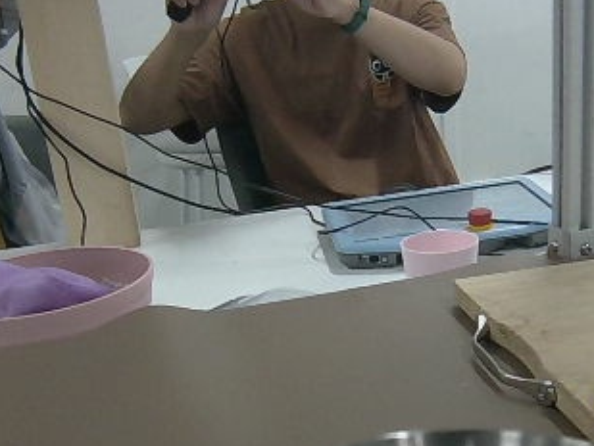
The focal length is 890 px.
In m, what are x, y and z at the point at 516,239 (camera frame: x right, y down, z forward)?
(0.257, 0.018, 1.036)

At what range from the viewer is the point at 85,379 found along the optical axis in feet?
1.89

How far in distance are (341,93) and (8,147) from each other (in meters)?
0.57

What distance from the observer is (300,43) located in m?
1.60

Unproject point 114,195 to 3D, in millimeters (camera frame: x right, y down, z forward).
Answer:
(-238, -34, 1223)

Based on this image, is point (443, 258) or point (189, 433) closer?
point (189, 433)

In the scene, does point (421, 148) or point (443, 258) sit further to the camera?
point (421, 148)

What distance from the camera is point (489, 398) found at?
48.3 cm

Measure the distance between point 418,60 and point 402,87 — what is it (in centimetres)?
8.9

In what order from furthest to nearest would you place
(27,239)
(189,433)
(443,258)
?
(27,239)
(443,258)
(189,433)

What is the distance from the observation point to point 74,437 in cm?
49.8

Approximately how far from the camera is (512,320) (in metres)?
0.54

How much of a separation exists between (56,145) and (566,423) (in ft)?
2.95

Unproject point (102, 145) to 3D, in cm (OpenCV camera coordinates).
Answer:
(-24.9, -9.8, 121.3)

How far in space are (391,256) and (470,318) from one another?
0.45 m

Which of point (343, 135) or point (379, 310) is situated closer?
point (379, 310)

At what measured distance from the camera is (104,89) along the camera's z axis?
1.21 m

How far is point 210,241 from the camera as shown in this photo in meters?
1.24

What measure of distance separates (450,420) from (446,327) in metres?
0.13

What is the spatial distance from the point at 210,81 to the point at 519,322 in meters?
1.16

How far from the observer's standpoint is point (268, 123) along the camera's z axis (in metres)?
1.65

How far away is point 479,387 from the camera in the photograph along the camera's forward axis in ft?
1.63

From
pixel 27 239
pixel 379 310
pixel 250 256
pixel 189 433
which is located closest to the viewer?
pixel 189 433
